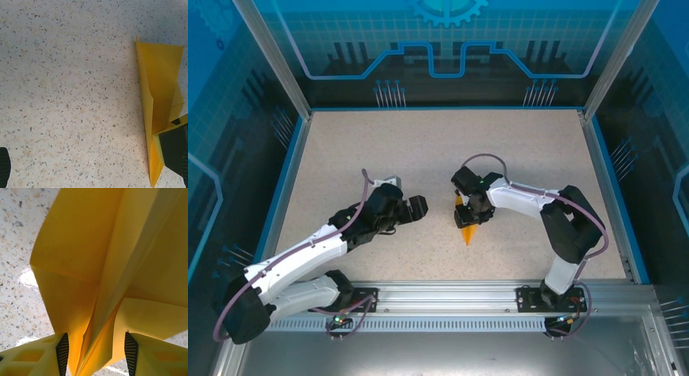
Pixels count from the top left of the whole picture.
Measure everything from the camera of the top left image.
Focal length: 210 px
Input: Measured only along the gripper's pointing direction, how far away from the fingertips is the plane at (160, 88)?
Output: 201 mm
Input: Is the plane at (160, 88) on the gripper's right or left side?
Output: Right
